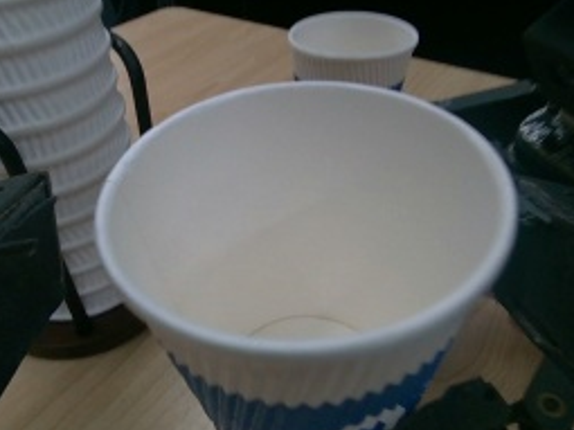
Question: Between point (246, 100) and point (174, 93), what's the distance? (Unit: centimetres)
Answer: Around 35.6 centimetres, point to point.

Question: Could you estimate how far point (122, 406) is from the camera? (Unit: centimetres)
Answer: 21.3 centimetres.

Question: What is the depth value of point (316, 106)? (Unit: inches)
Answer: Depth: 4.7 inches.

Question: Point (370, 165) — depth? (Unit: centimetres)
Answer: It's 12.3 centimetres away.

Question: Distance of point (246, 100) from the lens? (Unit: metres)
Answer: Roughly 0.117 metres.

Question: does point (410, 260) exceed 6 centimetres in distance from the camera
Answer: yes

